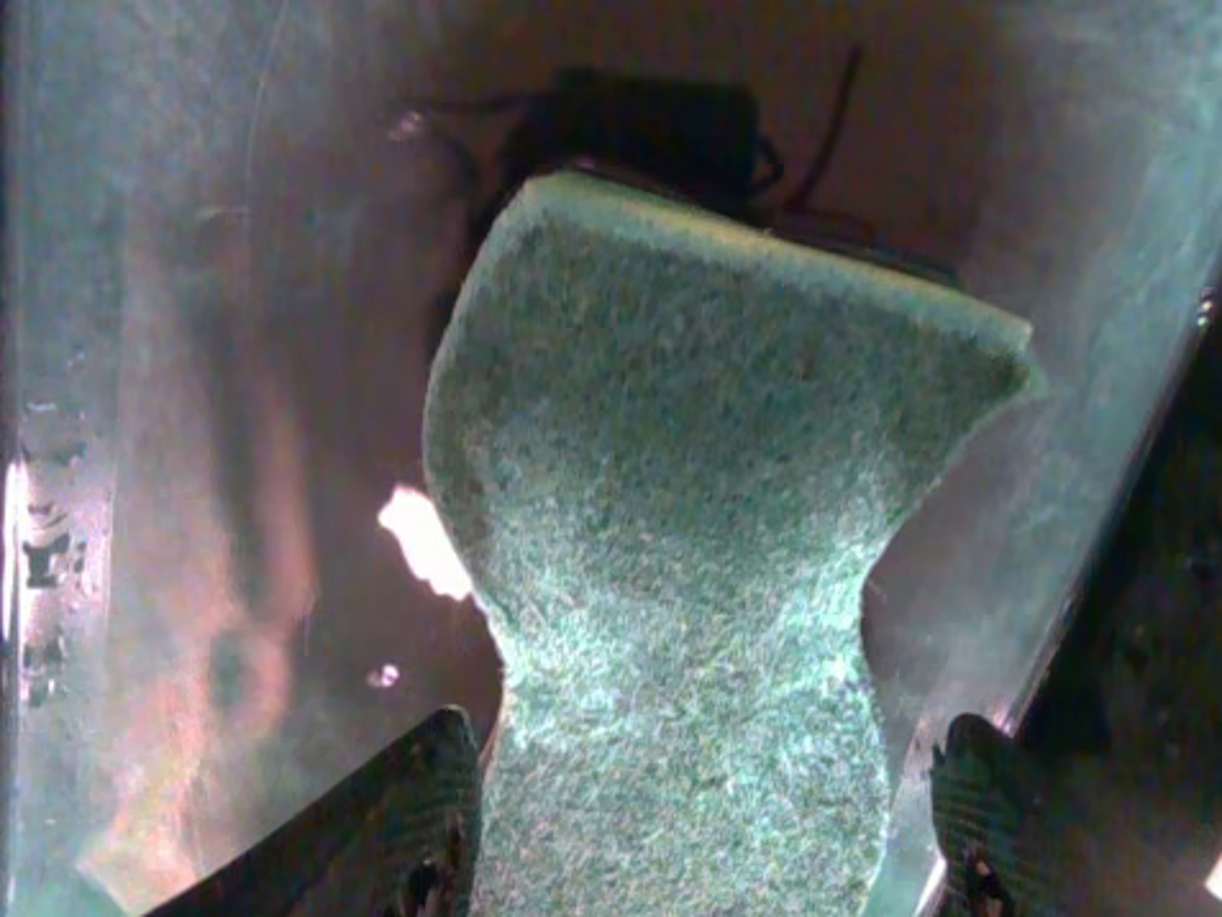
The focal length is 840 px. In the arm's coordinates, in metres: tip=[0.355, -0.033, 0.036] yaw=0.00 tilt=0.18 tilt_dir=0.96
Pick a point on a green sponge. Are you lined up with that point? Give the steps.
Green sponge: pixel (716, 393)
Going straight down, the gripper lands at: (688, 690)
Gap right in the picture ~ 0.003 m
Gap up in the picture ~ 0.040 m
Picture right, in the arm's axes = (cos(yaw), sin(yaw)) = (cos(0.00), sin(0.00)) = (1.000, 0.000)
Picture up, in the arm's axes = (-sin(yaw), cos(yaw)) = (0.000, 1.000)
Move = gap right * picture right + gap up * picture up = 0.003 * (1.000, 0.000) + 0.040 * (0.000, 1.000) = (0.003, 0.040) m
Target = tip + move = (0.355, -0.033) + (0.003, 0.040) = (0.358, 0.007) m
Length of the move = sqrt(0.003**2 + 0.040**2) = 0.040 m
Lined up (within 0.02 m)? 0.040 >= 0.02, so no
